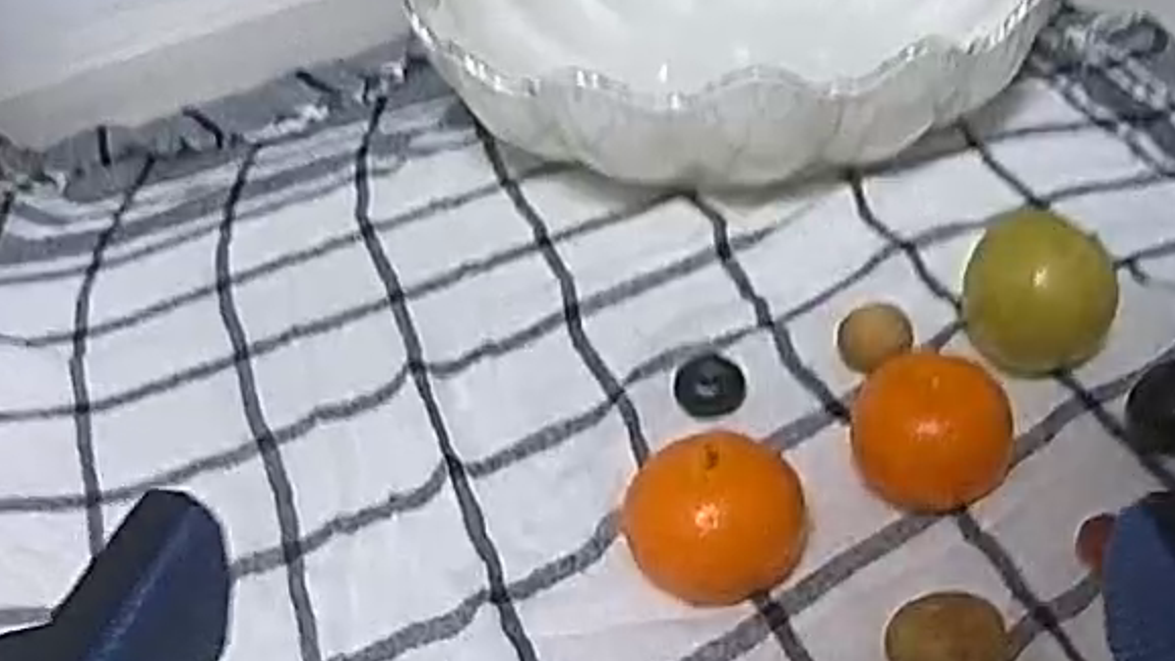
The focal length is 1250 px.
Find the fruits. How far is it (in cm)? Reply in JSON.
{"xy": [716, 517], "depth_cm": 29.6}
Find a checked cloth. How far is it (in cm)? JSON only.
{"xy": [316, 411], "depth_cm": 39.5}
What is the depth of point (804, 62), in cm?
58.2
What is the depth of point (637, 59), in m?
0.603
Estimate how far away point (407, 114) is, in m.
0.591
